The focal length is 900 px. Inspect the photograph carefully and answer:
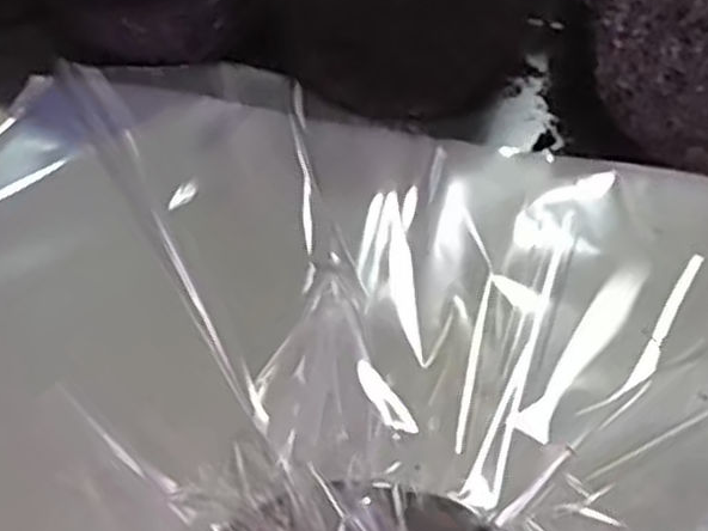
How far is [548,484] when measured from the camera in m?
0.431

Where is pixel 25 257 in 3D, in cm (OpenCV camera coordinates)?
(-24.2, -0.6, 63.5)

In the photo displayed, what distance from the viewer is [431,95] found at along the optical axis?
0.794 metres

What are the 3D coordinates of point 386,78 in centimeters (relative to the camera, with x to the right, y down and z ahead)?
(2.6, -16.5, 79.6)

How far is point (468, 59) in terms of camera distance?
0.768 metres

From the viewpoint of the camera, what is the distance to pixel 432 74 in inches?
30.86

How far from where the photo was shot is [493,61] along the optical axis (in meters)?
0.763

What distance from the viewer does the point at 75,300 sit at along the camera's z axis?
0.620 m

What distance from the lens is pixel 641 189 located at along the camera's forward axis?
0.724m

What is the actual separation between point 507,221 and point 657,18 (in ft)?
0.634

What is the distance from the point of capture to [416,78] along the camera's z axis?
791 mm

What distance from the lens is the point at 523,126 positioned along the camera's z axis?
0.804 m

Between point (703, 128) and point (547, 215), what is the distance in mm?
142

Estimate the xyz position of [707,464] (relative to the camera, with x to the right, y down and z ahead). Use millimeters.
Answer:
(154, 88, 420)
